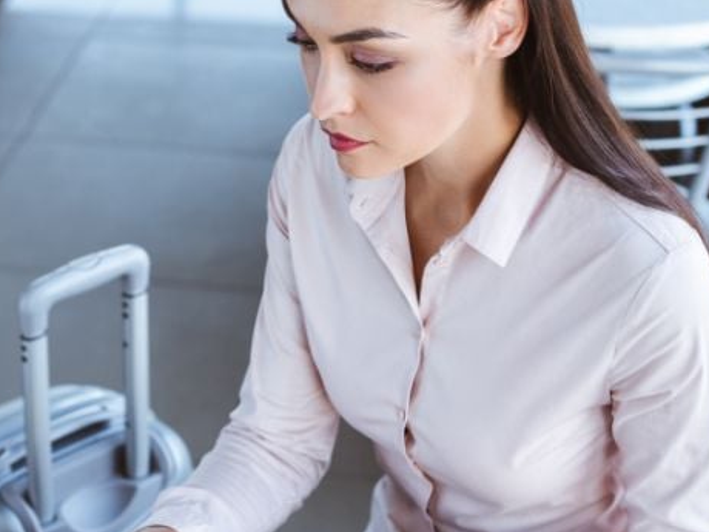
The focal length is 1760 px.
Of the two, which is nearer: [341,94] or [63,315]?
[341,94]

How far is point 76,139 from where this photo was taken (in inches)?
165

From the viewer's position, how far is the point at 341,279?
165 centimetres

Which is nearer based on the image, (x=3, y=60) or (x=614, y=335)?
(x=614, y=335)

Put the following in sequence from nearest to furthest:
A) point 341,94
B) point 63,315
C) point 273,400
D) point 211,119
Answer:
point 341,94, point 273,400, point 63,315, point 211,119

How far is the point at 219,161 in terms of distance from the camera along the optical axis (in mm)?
4122

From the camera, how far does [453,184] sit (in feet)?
5.26

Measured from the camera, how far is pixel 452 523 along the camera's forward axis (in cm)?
171

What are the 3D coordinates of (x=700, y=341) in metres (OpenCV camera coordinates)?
(0.28, 0.06, 1.48)

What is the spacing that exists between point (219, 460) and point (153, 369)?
5.26 feet

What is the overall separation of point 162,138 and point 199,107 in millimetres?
213

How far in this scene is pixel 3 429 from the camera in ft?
6.96

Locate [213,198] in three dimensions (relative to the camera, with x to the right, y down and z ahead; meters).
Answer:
(-0.32, -0.15, 3.95)

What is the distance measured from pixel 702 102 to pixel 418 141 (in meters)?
2.47

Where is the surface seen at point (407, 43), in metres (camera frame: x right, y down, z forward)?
(0.04, -0.18, 1.42)

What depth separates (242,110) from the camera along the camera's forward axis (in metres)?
4.39

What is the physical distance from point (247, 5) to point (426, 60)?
3657 mm

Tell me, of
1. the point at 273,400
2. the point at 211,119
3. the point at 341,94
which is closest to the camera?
the point at 341,94

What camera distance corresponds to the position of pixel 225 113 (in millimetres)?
4371

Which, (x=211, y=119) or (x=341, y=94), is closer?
(x=341, y=94)

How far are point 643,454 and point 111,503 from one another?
83 centimetres

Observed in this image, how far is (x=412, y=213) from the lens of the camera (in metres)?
1.65

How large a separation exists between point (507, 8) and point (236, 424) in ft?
1.75
